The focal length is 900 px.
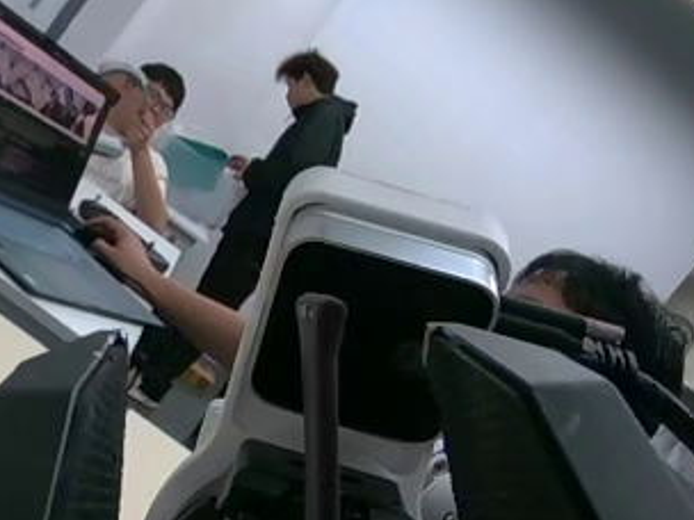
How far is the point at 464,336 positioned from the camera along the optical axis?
100 millimetres

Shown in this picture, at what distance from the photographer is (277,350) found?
0.565 ft

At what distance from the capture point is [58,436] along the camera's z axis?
0.07m

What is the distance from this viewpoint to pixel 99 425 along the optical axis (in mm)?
83

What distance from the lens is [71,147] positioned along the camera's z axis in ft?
4.12

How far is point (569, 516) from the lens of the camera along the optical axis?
6.9 cm

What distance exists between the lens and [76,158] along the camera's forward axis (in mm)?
1270

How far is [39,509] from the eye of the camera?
6.3 cm
